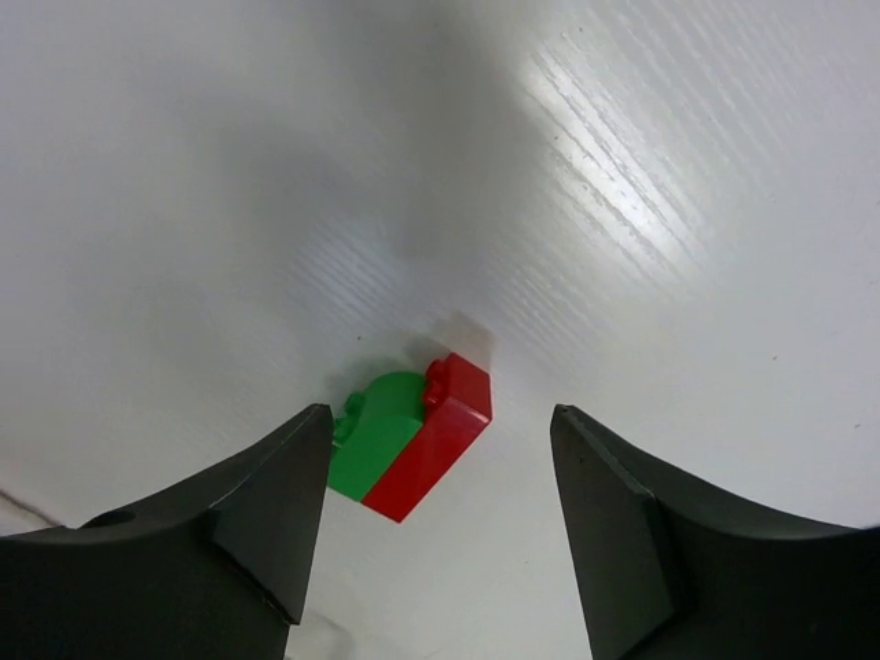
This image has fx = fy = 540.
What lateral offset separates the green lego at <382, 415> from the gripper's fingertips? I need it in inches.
0.8 to the left
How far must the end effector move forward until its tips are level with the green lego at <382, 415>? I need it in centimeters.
2.4
